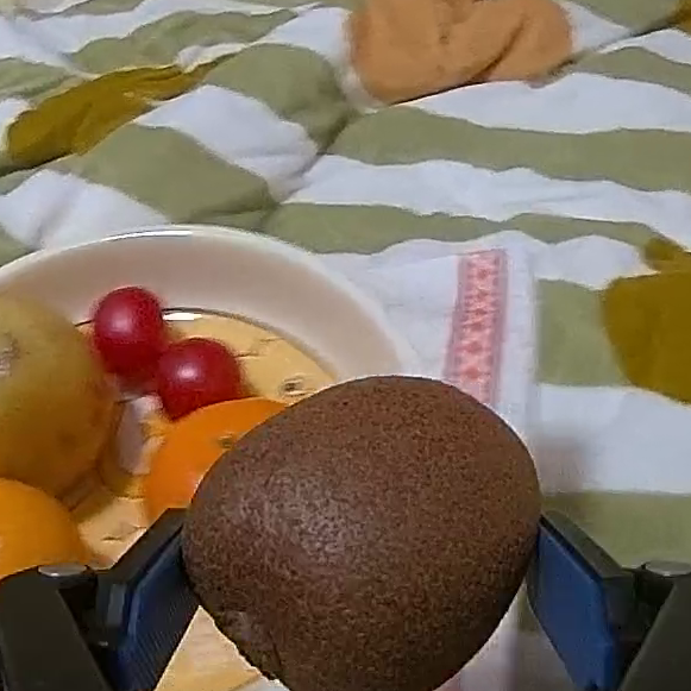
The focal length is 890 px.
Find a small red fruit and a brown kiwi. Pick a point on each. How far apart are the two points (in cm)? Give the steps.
Small red fruit: at (198, 371), depth ≈ 28.8 cm
Brown kiwi: at (362, 538), depth ≈ 11.6 cm
Gap in the image plane ≈ 5.4 cm
Depth gap = 28.8 - 11.6 = 17.2 cm
Total distance = √(gap in the image plane² + depth gap²) = √(5.4² + 17.2²) = 18.0 cm
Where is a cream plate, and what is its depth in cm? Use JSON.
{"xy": [302, 328], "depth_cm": 31.7}
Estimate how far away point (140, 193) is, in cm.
63.2
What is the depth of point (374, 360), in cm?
29.2
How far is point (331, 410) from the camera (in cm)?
13.3
